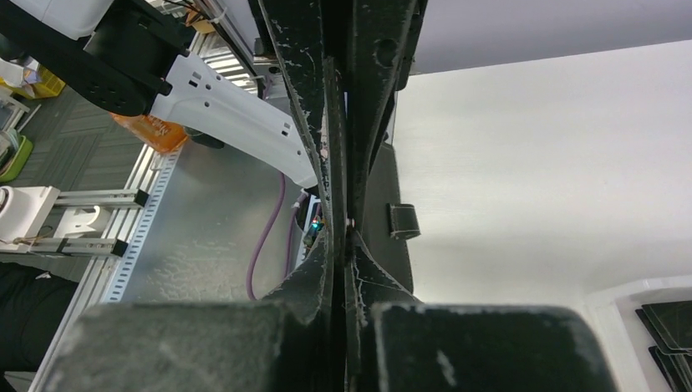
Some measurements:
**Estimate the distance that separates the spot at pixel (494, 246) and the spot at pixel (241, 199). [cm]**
43.4

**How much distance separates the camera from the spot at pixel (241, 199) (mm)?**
662

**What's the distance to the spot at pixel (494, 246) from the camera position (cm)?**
47.7

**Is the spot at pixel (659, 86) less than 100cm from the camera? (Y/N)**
Y

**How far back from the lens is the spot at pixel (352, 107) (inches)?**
5.2

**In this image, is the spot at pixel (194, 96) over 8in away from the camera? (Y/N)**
Y

